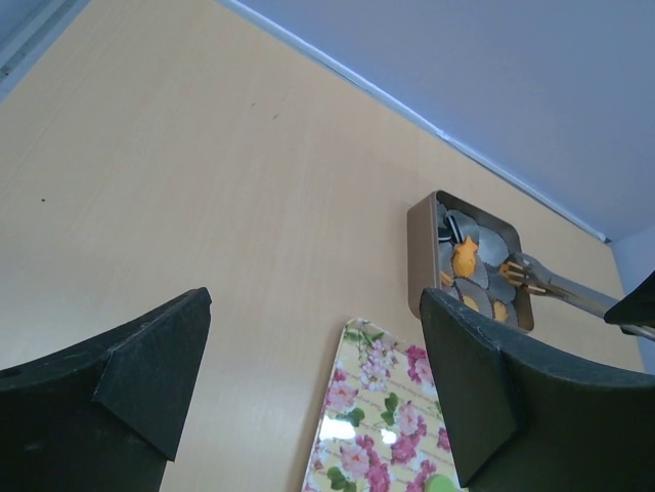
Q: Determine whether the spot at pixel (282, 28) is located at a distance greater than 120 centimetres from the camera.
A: no
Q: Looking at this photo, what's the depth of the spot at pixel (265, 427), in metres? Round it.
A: 0.37 metres
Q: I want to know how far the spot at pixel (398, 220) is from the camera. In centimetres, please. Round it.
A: 58 centimetres
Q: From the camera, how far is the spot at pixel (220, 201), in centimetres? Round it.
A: 44 centimetres
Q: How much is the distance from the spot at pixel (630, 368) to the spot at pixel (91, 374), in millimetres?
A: 938 millimetres
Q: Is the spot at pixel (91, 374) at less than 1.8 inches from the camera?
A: no
